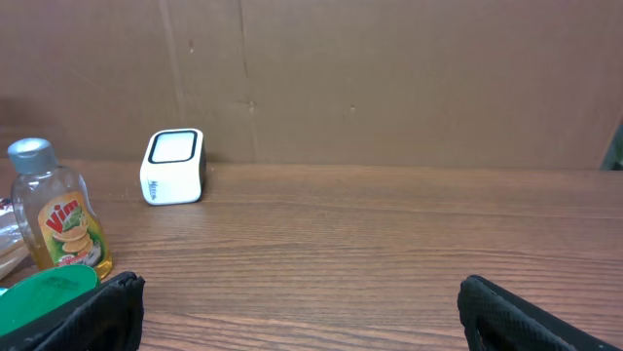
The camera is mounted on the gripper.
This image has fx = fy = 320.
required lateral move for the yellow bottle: Left
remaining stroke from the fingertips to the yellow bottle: 7.3 in
